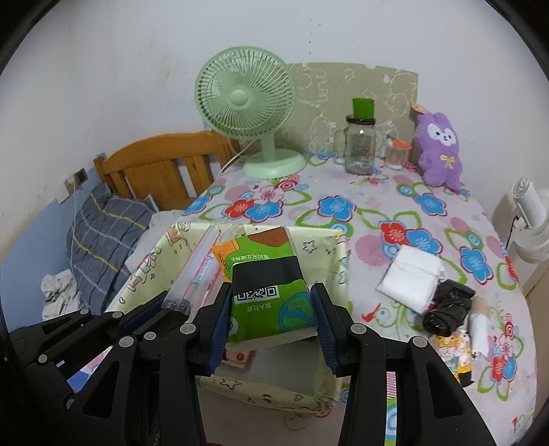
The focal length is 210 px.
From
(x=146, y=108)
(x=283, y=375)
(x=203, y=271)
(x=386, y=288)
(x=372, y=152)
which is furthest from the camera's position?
(x=146, y=108)

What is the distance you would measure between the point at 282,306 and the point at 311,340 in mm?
130

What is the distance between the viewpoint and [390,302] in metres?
0.22

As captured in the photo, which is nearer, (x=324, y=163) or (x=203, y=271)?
(x=203, y=271)

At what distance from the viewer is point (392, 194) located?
1.296ft

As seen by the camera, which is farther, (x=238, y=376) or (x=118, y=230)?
(x=118, y=230)

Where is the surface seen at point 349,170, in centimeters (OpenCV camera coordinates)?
(18.7, -15.8, 47.4)

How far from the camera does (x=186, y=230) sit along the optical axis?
231 millimetres

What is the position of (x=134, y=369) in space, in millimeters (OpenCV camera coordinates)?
(-49, 47, 51)

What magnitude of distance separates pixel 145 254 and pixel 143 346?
0.49m

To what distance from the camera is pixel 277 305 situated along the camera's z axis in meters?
0.10

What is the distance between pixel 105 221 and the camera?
758 millimetres

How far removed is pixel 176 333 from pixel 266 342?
0.05 meters

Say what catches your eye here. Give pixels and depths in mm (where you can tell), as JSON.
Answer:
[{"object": "purple rabbit toy", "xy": [439, 151], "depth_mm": 366}, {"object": "floral table", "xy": [377, 206], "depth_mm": 371}, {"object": "glossy green-and-orange plastic-wrapped tissue pack", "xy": [268, 285], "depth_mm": 109}, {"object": "flowered tablecloth", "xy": [343, 206], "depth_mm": 382}, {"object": "pale yellow printed cloth box", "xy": [329, 254]}]

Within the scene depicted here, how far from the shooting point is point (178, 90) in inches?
22.04

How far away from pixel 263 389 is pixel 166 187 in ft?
3.06

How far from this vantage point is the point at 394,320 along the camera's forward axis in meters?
0.20

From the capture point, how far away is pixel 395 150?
0.45 metres
